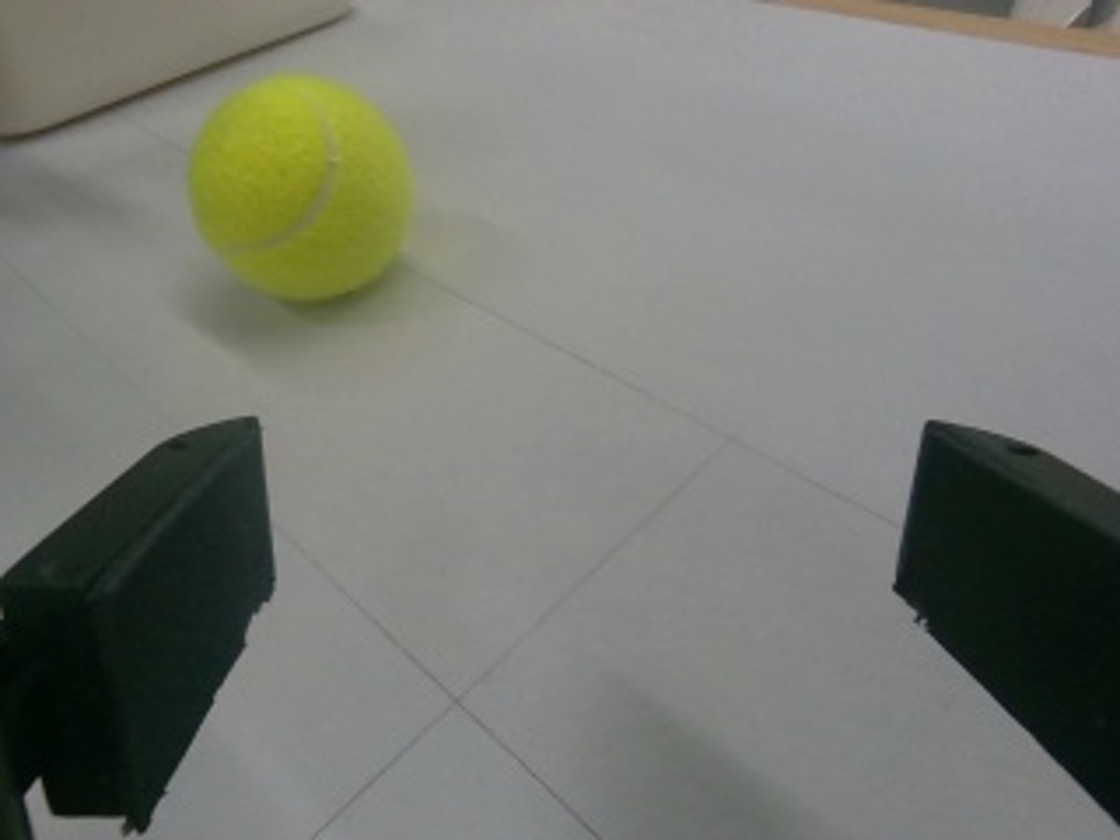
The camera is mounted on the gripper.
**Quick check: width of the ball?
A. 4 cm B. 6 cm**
B

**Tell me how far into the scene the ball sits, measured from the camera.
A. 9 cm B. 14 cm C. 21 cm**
C

